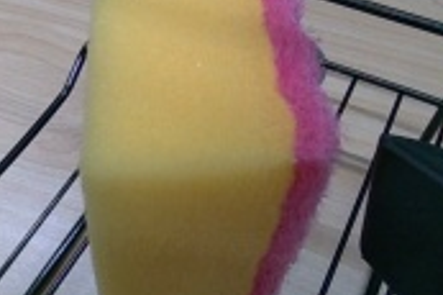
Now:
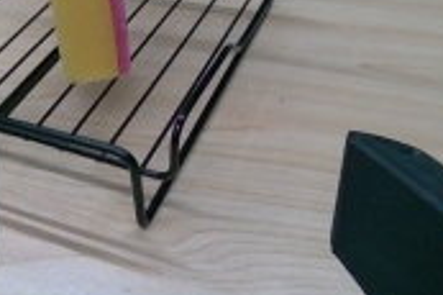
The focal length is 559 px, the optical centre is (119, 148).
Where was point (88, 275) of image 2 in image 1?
out of view
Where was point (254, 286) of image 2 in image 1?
out of view
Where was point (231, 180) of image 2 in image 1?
out of view
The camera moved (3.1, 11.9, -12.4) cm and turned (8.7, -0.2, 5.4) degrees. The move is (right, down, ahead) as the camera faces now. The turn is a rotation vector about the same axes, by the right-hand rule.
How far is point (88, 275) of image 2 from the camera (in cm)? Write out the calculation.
In image 1: out of view, so can't triangulate
Estimated depth ~ 22.3 cm
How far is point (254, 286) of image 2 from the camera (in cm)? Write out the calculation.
In image 1: out of view, so can't triangulate
Estimated depth ~ 21.1 cm
